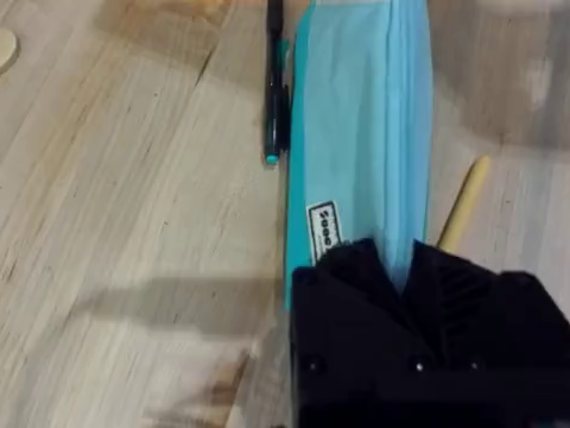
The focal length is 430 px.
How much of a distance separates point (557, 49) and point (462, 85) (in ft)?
0.281

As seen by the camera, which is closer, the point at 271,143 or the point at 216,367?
the point at 216,367

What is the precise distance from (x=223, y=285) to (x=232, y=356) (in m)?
0.041

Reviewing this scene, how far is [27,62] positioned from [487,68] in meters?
0.318

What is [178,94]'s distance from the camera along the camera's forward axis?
28.9cm

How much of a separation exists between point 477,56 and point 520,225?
128 millimetres

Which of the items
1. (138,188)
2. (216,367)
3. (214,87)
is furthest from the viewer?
(214,87)

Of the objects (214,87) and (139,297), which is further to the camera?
(214,87)

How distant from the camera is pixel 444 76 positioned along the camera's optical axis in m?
0.311

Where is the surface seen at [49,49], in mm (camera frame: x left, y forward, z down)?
(157, 289, -110)

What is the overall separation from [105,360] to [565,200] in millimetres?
310

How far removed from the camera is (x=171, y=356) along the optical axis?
246 millimetres

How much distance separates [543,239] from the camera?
285 mm

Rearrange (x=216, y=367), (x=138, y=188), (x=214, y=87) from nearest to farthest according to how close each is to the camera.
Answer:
(x=216, y=367)
(x=138, y=188)
(x=214, y=87)

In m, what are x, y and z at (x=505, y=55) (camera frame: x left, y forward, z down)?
(-0.163, 0.321, -0.117)

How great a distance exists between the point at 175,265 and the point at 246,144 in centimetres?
9.0

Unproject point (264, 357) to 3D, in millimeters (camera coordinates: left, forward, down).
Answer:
(12, 250, 83)

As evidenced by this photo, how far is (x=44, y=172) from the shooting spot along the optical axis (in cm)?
26.7

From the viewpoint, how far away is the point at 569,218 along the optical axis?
291mm

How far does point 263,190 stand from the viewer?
276 mm

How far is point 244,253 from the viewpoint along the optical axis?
0.265m

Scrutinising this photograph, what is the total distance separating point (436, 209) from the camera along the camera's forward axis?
0.931ft

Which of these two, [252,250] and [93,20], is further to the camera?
[93,20]
